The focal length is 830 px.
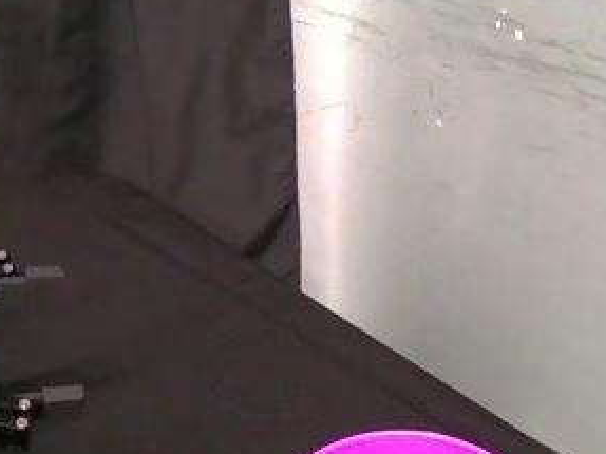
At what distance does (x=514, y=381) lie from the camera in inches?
35.29

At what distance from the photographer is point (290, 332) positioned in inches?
24.77

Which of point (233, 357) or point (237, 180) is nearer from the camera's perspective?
point (233, 357)

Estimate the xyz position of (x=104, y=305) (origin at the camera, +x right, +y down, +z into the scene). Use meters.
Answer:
(-0.153, 0.061, 0.650)

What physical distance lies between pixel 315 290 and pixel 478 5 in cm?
47.6

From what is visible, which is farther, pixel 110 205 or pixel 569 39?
pixel 110 205

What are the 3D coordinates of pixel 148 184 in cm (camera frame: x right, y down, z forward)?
(-17.0, -4.6, 93.8)

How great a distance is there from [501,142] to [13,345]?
50.3cm

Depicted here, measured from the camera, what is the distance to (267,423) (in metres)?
0.528

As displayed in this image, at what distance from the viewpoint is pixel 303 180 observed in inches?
44.36

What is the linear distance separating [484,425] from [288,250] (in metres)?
0.486

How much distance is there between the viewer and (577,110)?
0.759 metres

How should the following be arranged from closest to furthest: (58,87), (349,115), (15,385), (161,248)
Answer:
(15,385)
(161,248)
(58,87)
(349,115)

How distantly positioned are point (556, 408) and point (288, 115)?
0.434 meters

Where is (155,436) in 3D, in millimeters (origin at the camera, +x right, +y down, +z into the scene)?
(-91, 129, 511)

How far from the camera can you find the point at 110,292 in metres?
0.668

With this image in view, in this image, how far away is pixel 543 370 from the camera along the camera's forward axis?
2.813ft

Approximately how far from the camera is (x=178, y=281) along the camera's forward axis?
0.692 m

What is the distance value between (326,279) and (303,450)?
627mm

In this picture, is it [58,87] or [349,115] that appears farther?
[349,115]

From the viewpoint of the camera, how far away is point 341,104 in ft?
3.367

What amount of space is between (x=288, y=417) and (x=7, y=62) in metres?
0.482

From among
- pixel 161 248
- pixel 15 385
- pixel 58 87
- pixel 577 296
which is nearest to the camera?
pixel 15 385
